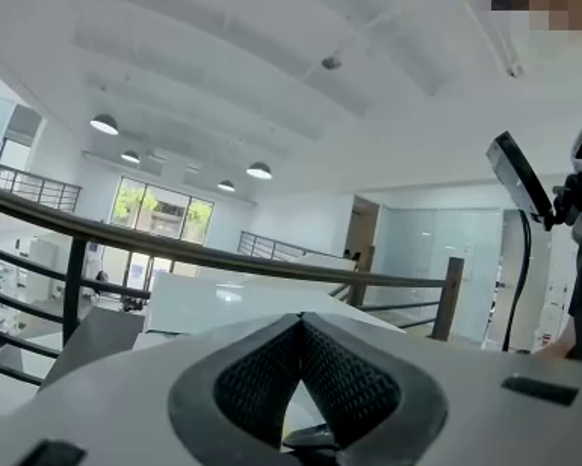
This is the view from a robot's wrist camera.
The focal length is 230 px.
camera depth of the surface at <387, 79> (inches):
121.0
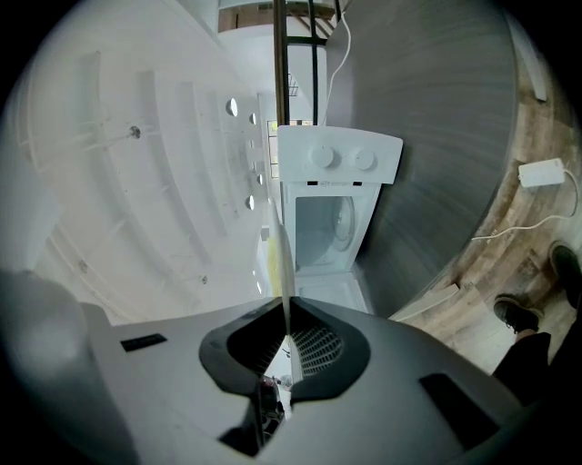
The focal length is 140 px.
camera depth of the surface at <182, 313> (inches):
112.4
